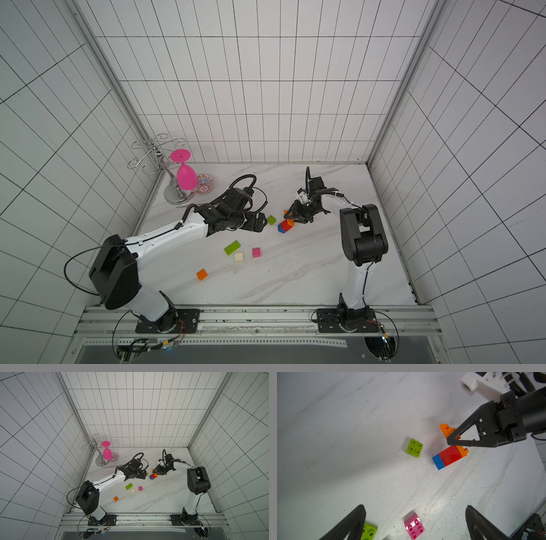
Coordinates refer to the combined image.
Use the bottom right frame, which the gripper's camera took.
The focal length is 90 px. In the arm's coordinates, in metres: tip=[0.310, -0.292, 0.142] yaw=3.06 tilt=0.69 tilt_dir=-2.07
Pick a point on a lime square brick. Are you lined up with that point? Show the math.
Lime square brick: at (414, 447)
Spot straight below the gripper: (398, 489)
Offset right in the image: about 0.030 m
Offset up in the image: about 0.085 m
Image right, in the arm's axes = (cos(yaw), sin(yaw)) = (cos(3.06), sin(3.06)) = (-0.997, 0.082)
Image up, in the arm's axes = (-sin(yaw), cos(yaw)) = (-0.082, -0.997)
Move = offset right * image right + offset up * image up = 0.030 * (-0.997, 0.082) + 0.085 * (-0.082, -0.997) = (-0.037, -0.082) m
Target = tip + move = (0.310, -0.292) + (-0.037, -0.082) = (0.273, -0.374) m
Length of the move = sqrt((-0.037)^2 + (-0.082)^2) = 0.090 m
Lined up (within 0.02 m)? 0.090 >= 0.02, so no
